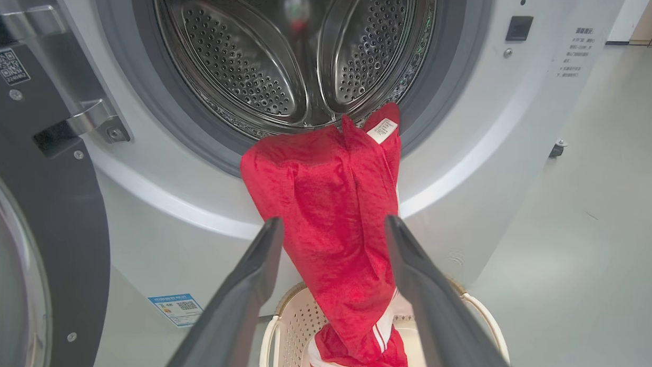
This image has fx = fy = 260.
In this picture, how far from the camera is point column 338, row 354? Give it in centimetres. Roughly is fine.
About 36 cm

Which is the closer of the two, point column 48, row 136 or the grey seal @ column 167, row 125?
Point column 48, row 136

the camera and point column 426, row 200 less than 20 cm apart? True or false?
False

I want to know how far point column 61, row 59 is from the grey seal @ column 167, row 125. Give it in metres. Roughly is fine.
About 0.09 m

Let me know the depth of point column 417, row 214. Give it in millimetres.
About 355 mm

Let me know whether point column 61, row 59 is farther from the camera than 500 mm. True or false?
False

